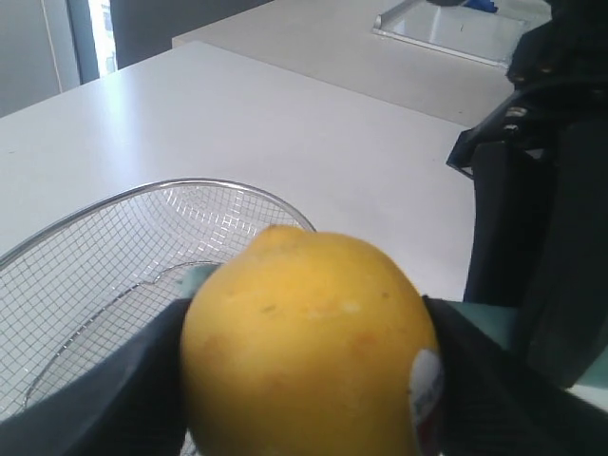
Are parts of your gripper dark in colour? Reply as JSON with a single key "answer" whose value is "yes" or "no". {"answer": "yes"}
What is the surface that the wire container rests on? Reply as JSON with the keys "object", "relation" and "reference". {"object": "wire-mesh basket", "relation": "on", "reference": "white table"}
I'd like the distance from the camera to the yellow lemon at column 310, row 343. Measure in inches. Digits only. 3.2
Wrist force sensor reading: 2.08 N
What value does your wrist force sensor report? 2.08 N
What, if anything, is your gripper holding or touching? a round yellow-orange object
